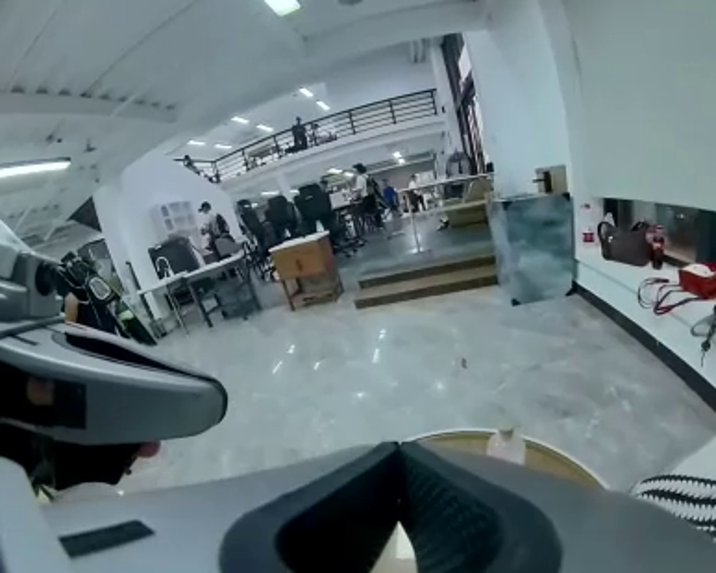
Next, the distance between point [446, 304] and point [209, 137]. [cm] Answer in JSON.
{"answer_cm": 481.7}
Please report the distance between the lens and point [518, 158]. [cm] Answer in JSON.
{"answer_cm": 239.3}
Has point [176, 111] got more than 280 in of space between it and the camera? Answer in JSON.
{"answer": false}
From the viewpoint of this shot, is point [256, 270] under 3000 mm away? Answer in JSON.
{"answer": false}
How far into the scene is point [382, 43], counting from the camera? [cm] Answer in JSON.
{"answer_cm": 243.1}
